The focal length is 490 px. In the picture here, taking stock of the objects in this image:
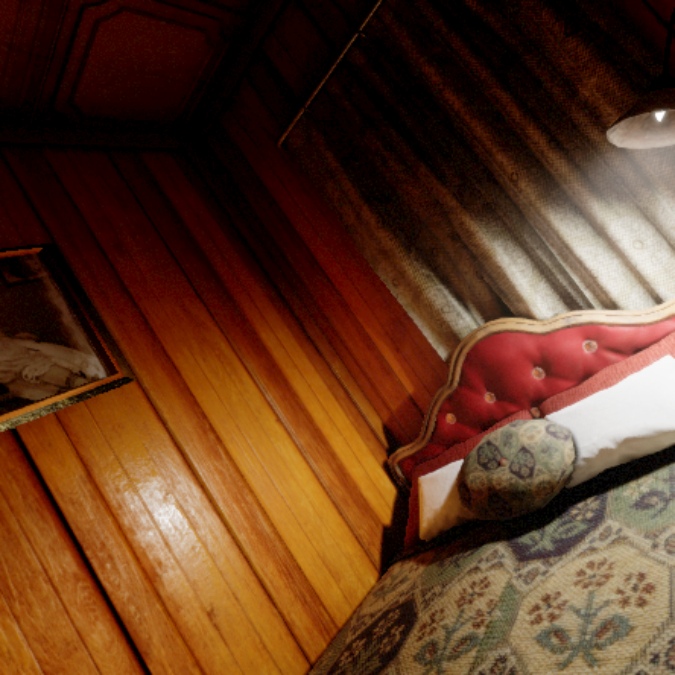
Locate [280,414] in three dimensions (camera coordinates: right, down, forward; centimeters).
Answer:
(-25, 33, 218)

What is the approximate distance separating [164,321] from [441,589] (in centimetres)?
144

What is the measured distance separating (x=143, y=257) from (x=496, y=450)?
5.43ft

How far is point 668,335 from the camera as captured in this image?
1530 mm

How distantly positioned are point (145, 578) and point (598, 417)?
57.2 inches

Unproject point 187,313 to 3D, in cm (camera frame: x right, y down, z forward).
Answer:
(-65, -11, 216)

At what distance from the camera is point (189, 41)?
2235mm

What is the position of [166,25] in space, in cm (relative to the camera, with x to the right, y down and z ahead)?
(-74, -137, 209)

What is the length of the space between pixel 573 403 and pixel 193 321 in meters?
1.55

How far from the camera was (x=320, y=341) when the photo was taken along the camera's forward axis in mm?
2580

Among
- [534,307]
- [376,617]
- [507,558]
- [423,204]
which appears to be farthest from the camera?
[423,204]

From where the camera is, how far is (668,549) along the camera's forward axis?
3.25 ft

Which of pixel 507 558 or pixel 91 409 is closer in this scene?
pixel 507 558

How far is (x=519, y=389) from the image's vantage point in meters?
1.88

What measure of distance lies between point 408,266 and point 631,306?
0.86m

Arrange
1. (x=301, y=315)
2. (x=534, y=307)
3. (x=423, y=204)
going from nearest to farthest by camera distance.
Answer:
(x=534, y=307)
(x=423, y=204)
(x=301, y=315)

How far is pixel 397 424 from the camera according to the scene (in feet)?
8.21

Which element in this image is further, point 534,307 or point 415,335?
point 415,335

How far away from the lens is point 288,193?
8.19 ft

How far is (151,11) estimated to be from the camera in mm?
1999

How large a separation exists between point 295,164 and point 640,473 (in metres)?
1.96

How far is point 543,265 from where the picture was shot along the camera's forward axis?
1.79 meters

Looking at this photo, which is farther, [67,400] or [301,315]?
[301,315]
